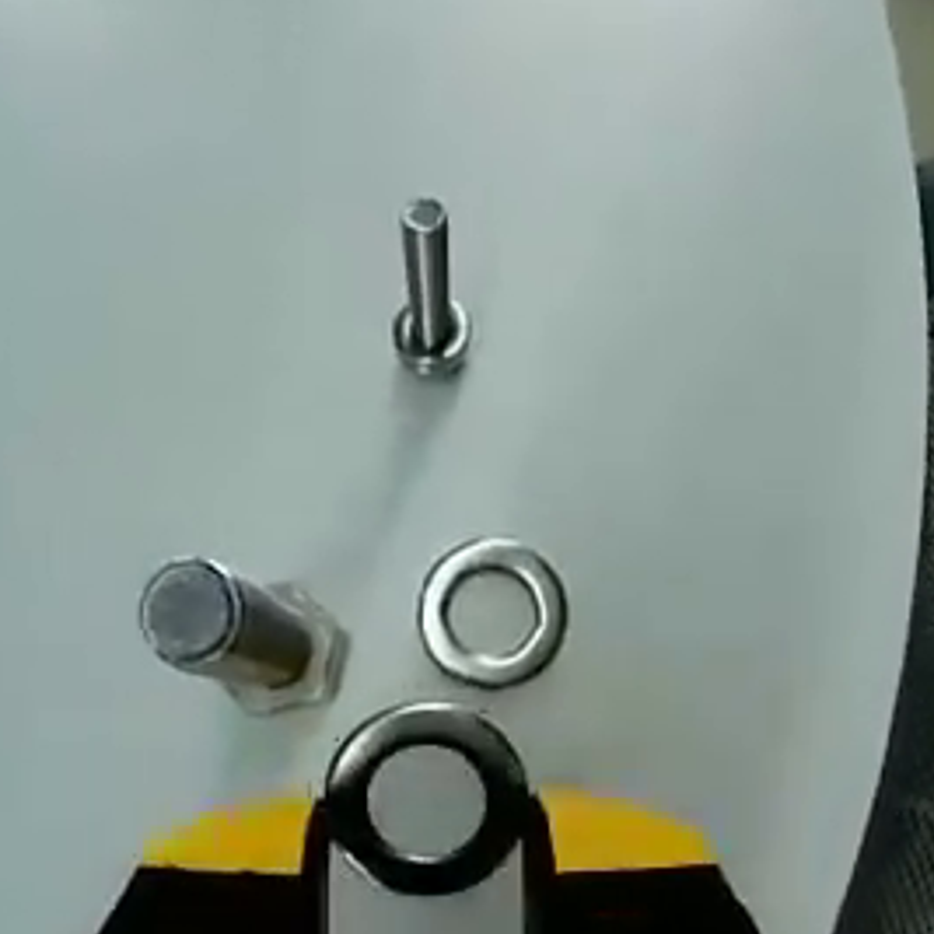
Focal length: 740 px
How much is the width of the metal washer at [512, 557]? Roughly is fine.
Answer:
The width across the metal washer at [512, 557] works out to 0.04 m.
